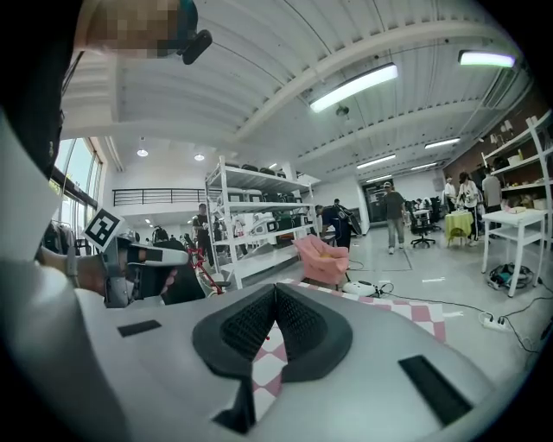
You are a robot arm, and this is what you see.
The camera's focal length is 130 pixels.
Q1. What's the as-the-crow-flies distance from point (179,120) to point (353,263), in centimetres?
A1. ~427.0 centimetres

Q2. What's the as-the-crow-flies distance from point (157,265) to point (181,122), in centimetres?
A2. ~254.7 centimetres

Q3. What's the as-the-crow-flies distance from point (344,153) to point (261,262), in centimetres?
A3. ~389.9 centimetres

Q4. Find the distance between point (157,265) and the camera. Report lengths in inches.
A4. ~6.2 inches

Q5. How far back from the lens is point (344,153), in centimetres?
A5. ~348.5 centimetres

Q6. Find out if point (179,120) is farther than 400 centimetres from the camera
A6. no

